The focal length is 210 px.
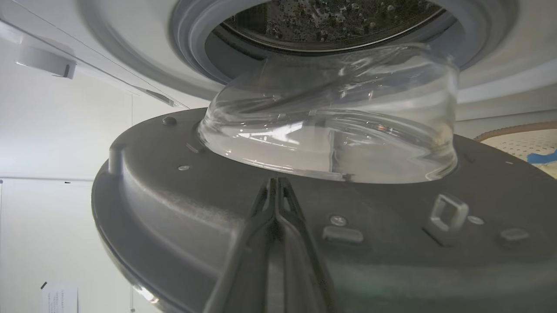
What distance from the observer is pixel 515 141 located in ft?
1.15
